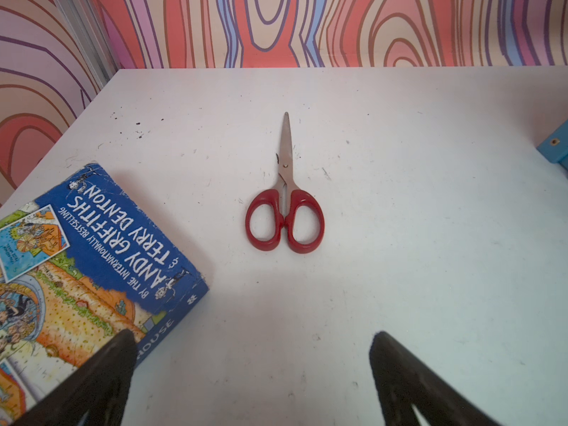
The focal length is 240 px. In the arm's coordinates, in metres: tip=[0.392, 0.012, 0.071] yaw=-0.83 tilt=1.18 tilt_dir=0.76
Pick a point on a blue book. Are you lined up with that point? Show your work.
Blue book: pixel (75, 271)
Where the gripper would land if lowered vertically: (253, 370)
Gap right in the image ≈ -0.113 m
Gap up in the image ≈ 0.047 m
Image right, in the arm's axes = (cos(yaw), sin(yaw)) = (cos(-0.83), sin(-0.83)) = (0.675, -0.738)
Image up, in the arm's axes = (-sin(yaw), cos(yaw)) = (0.738, 0.675)
Move = gap right × image right + gap up × image up = -0.113 × (0.675, -0.738) + 0.047 × (0.738, 0.675) = (-0.042, 0.115) m
New position = tip + move = (0.392, 0.012) + (-0.042, 0.115) = (0.350, 0.127) m
Distance to move = √((-0.042)² + 0.115²) = 0.122 m
Lined up (within 0.02 m)? 0.122 ≥ 0.02, so no
